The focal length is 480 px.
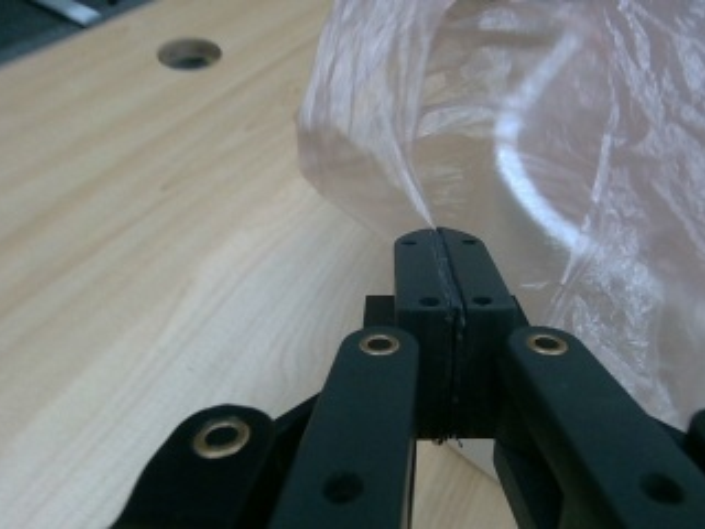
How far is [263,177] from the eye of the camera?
319 mm

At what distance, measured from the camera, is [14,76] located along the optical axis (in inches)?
14.51

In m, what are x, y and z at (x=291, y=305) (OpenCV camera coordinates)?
(-0.032, 0.022, 0.261)

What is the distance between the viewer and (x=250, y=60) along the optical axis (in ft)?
1.313

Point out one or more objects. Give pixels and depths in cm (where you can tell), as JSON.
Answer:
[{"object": "bin", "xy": [529, 203]}, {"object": "bag", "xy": [415, 208], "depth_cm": 15.4}]

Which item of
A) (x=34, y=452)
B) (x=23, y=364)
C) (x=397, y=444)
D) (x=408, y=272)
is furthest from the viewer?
(x=23, y=364)

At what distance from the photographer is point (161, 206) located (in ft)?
0.982

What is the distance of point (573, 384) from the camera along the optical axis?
6.4 cm

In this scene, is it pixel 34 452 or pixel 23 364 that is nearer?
pixel 34 452

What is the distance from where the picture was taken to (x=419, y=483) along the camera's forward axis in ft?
0.680

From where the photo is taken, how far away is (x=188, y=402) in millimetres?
227

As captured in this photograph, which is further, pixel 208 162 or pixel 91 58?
pixel 91 58

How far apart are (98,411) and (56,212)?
131 mm

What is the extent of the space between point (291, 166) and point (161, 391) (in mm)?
164

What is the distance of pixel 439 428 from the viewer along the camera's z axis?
89 millimetres

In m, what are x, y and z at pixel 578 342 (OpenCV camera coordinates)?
(0.037, 0.013, 0.074)

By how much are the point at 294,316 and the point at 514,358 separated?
0.193m

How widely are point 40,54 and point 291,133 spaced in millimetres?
211
